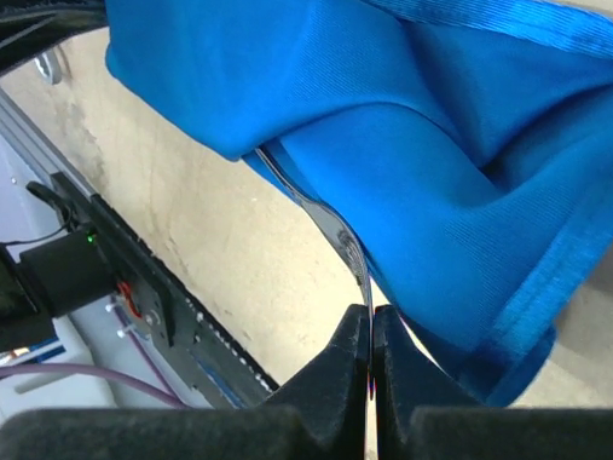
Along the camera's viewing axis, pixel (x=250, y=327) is 339 mm out.
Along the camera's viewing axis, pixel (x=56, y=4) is 233 mm out.
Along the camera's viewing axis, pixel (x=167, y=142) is 318 mm out.
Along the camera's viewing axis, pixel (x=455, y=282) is 128 mm out.
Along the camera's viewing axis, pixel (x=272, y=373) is 342 mm out.
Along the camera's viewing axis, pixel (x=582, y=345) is 145 mm out.
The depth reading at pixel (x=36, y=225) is 754 mm.
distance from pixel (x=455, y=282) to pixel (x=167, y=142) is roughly 231 mm
